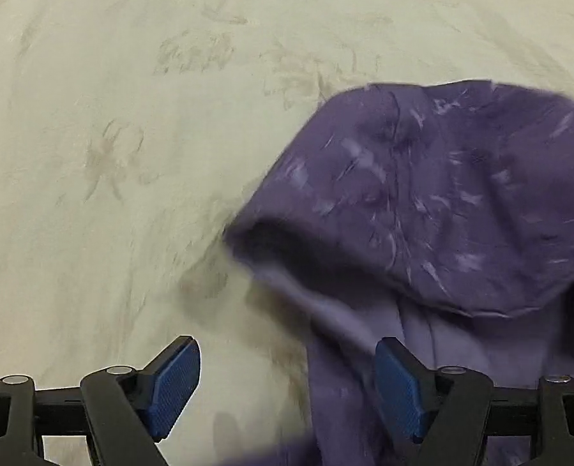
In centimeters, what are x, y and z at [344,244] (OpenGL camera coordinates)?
(2.1, -0.4, -17.0)

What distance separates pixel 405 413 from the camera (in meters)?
0.10

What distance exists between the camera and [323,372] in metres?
0.17

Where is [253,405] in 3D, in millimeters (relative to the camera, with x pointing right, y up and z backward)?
(-13, -67, -177)

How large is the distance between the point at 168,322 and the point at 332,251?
75 mm

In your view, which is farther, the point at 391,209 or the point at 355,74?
the point at 355,74

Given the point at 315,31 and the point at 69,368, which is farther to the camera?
the point at 315,31

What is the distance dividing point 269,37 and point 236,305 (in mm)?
201

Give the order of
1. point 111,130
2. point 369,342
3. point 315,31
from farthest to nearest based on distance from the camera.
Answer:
point 315,31
point 111,130
point 369,342

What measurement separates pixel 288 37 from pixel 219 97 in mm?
85

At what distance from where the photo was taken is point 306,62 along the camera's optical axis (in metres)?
0.30

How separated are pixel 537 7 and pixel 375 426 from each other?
0.54 meters

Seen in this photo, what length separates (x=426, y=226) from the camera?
192 mm

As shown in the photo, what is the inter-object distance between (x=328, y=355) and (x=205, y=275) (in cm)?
6.7

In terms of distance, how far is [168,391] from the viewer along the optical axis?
0.11 meters

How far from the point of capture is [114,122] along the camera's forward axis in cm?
24.2

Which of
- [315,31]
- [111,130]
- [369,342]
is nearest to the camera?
[369,342]

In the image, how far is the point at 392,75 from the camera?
0.31m

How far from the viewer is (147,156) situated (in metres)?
0.24

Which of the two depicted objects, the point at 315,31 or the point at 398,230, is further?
the point at 315,31

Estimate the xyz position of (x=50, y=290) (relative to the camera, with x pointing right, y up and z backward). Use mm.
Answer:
(-102, -24, -185)

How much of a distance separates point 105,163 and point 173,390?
153 mm

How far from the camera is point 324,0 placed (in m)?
0.36
